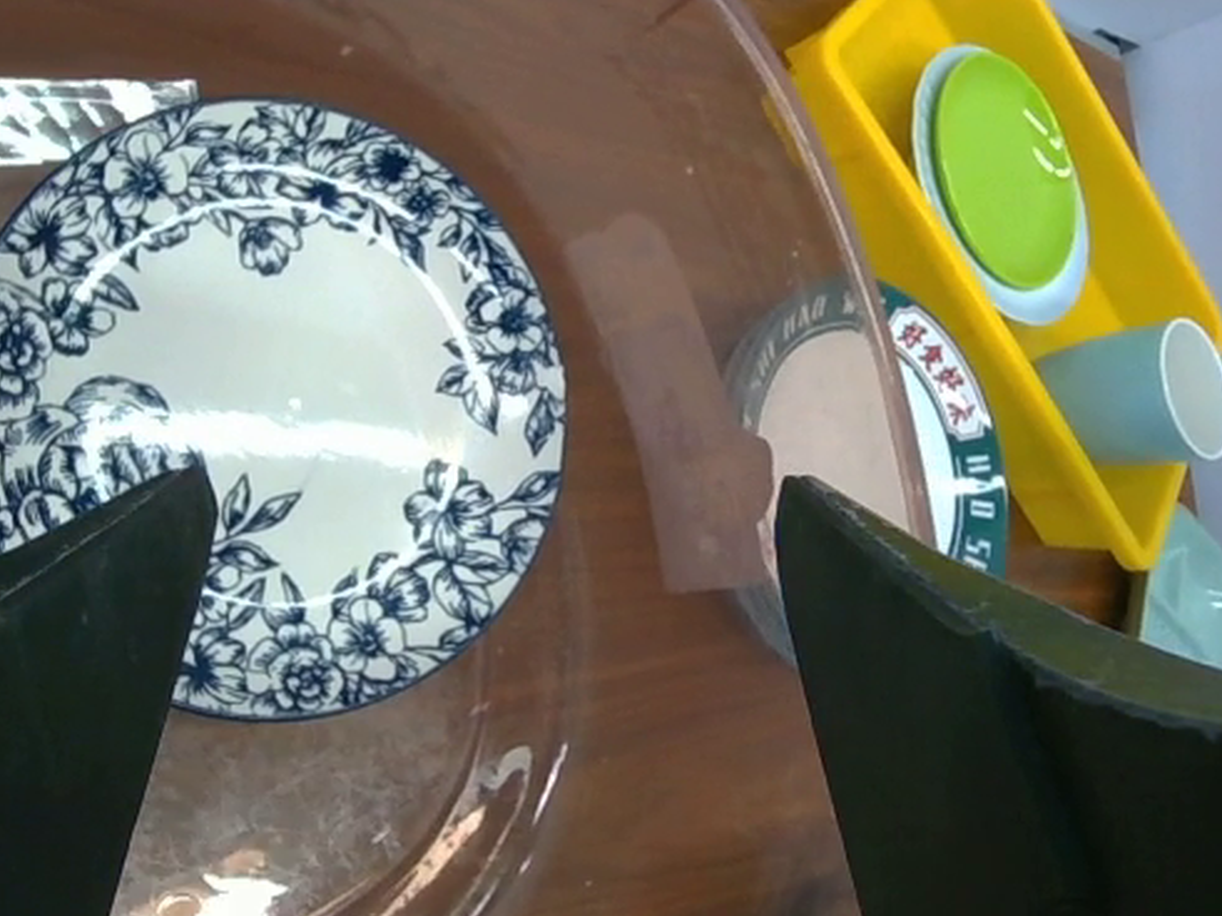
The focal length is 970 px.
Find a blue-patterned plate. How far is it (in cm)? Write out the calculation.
Position in the image: (265, 289)
Endpoints: (30, 199), (507, 599)
Span in the image = sqrt((507 - 30)^2 + (599 - 199)^2) = 623 px
Real span ≈ 21.3 cm
Distance from the camera = focal length * real span / span in the image = 970 * 21.3 / 623 = 33.2 cm
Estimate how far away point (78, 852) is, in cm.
10.4
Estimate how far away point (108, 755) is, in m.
0.111
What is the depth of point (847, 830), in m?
0.115
